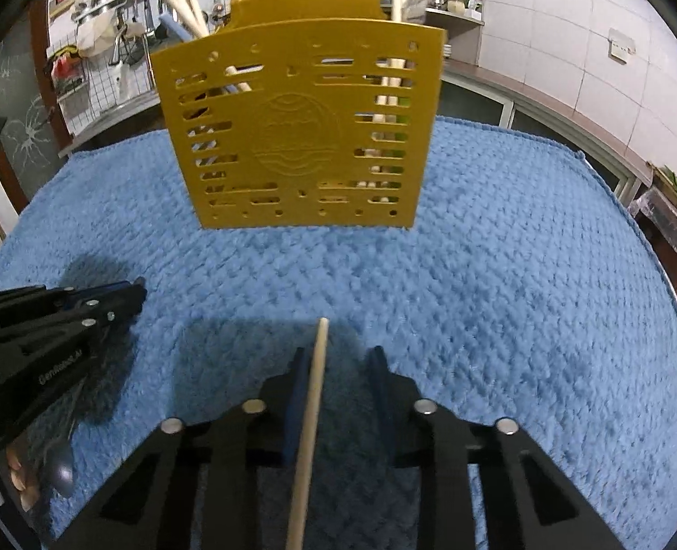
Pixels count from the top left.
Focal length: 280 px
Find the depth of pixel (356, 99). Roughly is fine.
12 centimetres

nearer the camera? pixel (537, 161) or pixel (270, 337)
pixel (270, 337)

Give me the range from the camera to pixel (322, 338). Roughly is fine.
13 centimetres

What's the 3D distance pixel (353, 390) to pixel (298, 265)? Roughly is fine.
8 centimetres

